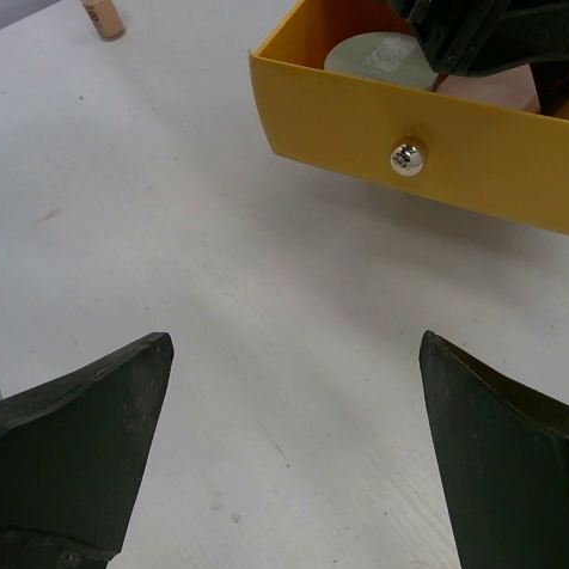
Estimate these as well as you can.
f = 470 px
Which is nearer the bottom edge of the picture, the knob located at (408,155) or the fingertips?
the fingertips
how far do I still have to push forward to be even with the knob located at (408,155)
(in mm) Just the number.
154
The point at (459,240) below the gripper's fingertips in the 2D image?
no
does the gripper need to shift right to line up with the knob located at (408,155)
yes
